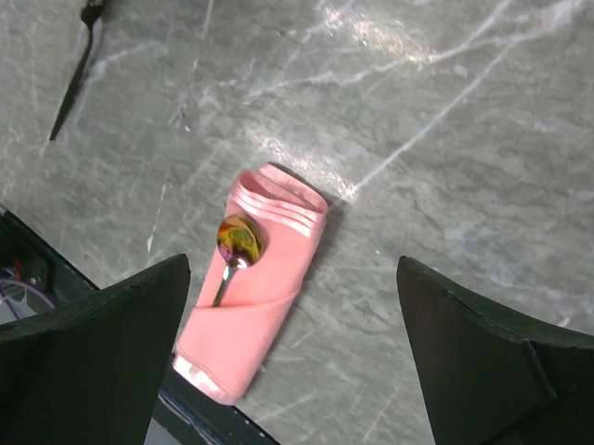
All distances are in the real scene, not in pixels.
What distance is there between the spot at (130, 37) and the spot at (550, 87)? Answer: 342 mm
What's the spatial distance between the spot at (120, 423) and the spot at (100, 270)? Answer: 411 mm
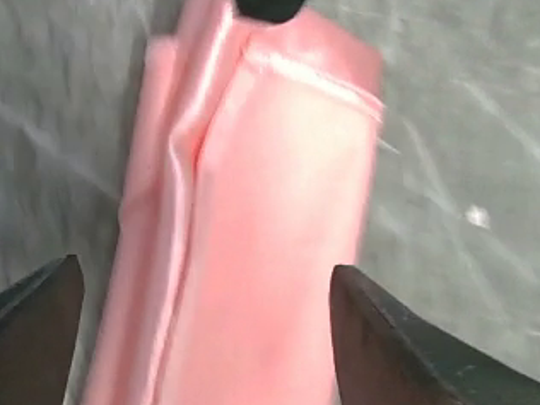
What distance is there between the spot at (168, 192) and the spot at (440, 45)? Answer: 148 mm
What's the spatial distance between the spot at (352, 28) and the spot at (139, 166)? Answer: 110 mm
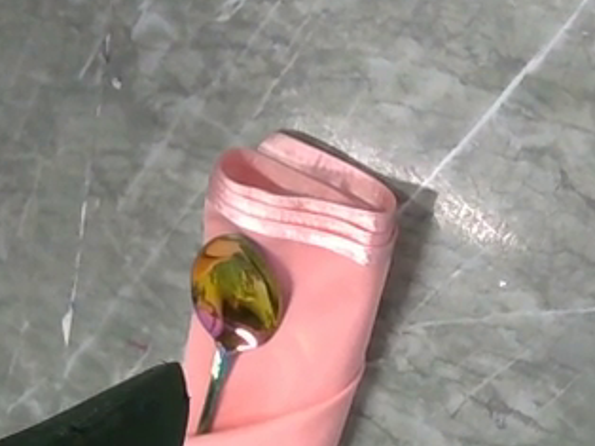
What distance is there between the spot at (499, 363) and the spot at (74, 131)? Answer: 235 mm
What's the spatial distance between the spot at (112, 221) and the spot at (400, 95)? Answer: 171 mm
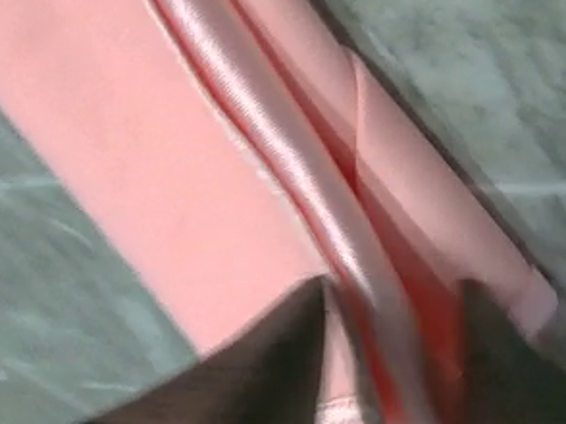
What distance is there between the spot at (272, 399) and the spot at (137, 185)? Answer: 81 mm
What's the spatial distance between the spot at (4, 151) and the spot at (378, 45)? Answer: 129 mm
